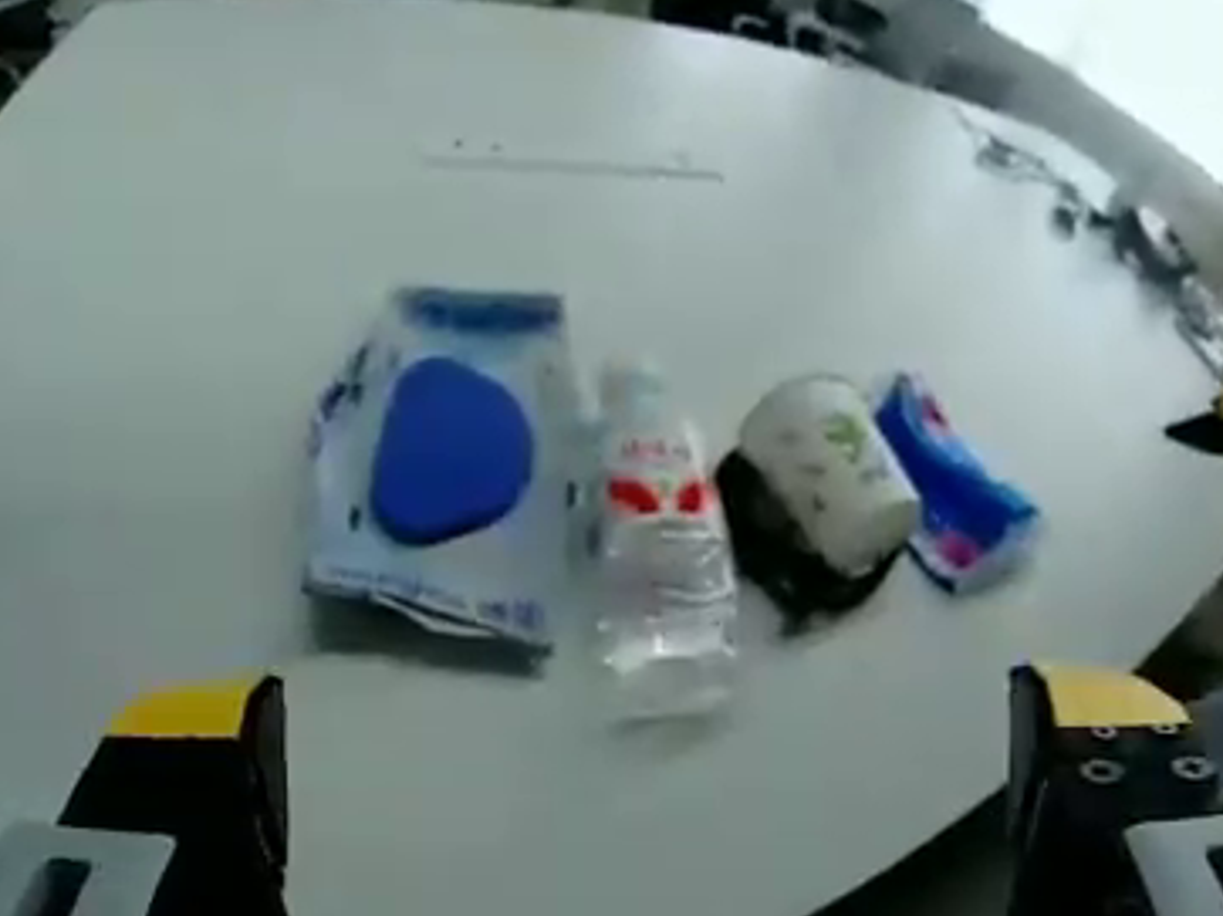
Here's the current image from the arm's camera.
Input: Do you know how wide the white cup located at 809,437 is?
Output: About 5.3cm
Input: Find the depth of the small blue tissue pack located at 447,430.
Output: About 33.9cm
